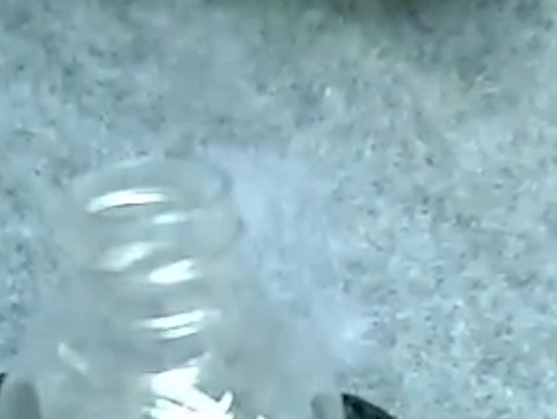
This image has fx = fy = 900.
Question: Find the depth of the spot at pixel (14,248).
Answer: ~0.158 m

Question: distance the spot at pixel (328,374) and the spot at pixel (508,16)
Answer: ~0.072 m

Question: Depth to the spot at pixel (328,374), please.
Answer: ~0.168 m

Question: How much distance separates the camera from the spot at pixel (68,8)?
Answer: ~0.156 m

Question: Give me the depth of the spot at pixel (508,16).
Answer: ~0.167 m

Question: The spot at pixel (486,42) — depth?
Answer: ~0.167 m

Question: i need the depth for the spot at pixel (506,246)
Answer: ~0.171 m

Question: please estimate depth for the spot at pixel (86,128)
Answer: ~0.158 m

